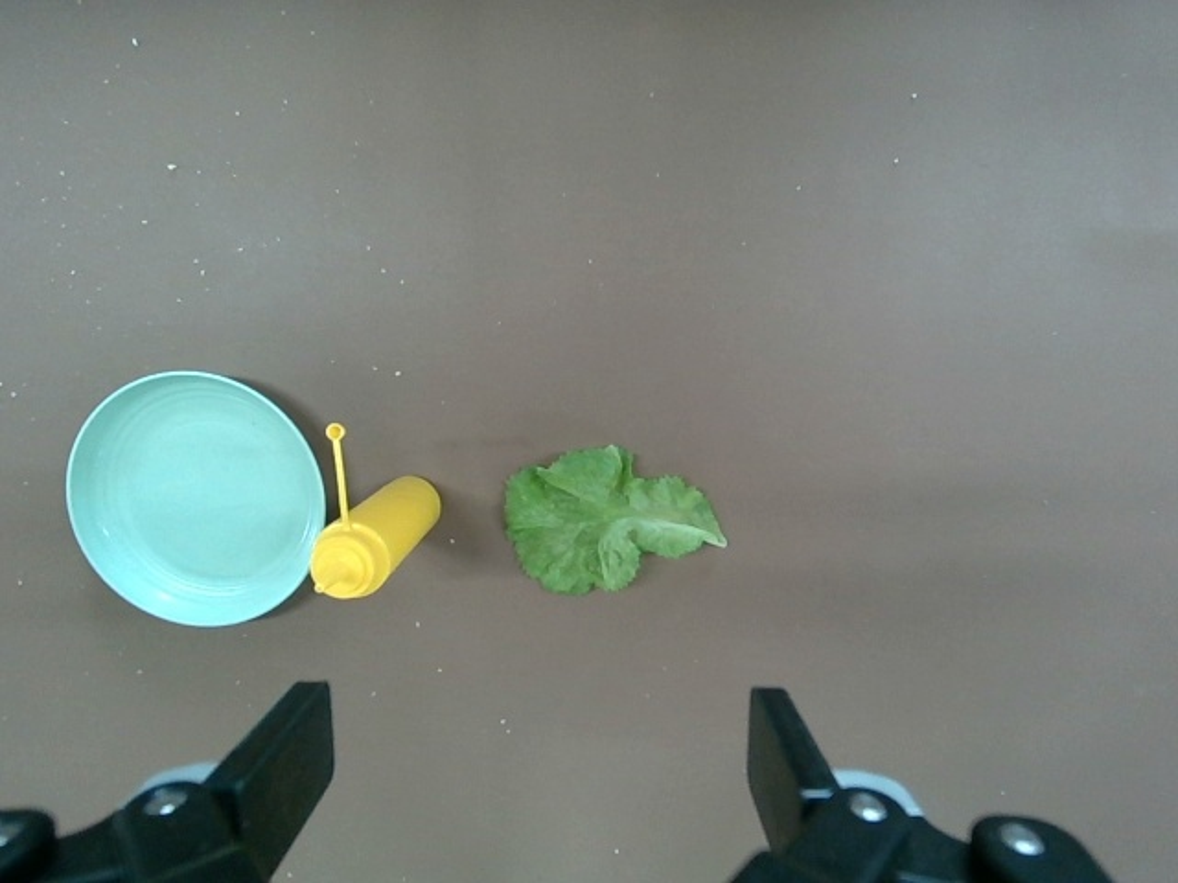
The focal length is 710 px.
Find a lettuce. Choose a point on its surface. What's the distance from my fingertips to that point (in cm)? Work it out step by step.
Where the fingertips would meet: pixel (546, 704), depth: about 16.4 cm
Lettuce: pixel (604, 523), depth: about 54.8 cm
Ahead = object depth - fingertip depth = 54.8 - 16.4 = 38.4 cm
Right of the fingertips: about 1.9 cm
Down from the fingertips: about 0.1 cm
Straight-line distance = sqrt(ahead^2 + right^2 + down^2) = sqrt(38.4^2 + 1.9^2 + 0.1^2) = 38.4 cm
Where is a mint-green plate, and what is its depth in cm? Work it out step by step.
Pixel: (192, 495)
Edge pixels: (153, 614), (234, 381)
Size in pixels = sqrt((234 - 153)^2 + (614 - 381)^2) = 247 px
Physical size: about 19.6 cm
Distance = focal length * physical size / size in pixels = 710 * 19.6 / 247 = 56.3 cm
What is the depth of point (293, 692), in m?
0.143
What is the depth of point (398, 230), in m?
0.526
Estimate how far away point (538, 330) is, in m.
0.535
